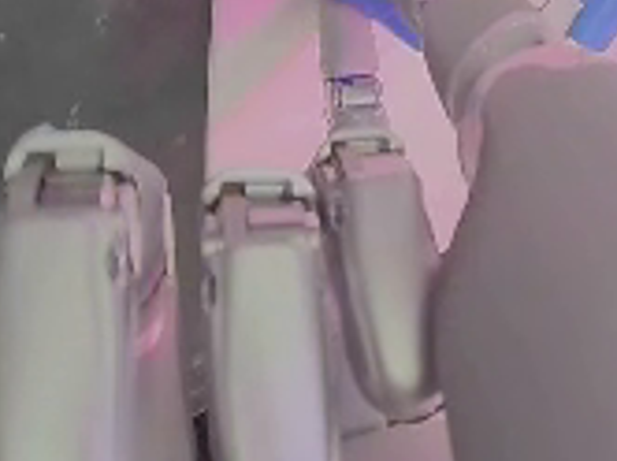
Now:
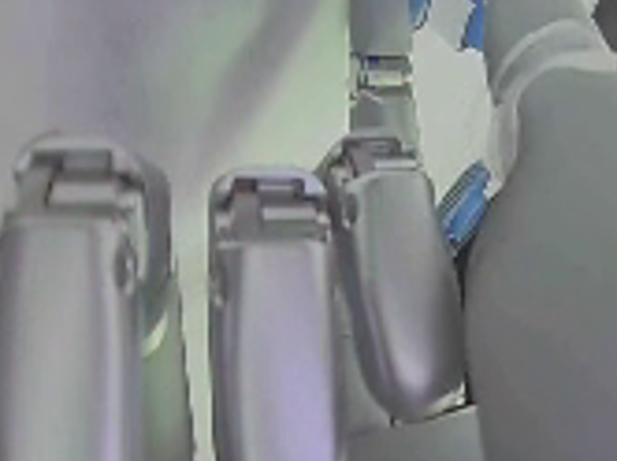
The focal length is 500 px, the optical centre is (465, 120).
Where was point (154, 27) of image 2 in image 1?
out of view
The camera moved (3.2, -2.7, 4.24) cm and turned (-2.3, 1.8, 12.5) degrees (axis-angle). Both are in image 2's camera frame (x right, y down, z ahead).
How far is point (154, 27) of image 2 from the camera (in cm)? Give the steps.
Match in image 1: out of view, so can't triangulate
Depth by eye ≈ 9.3 cm
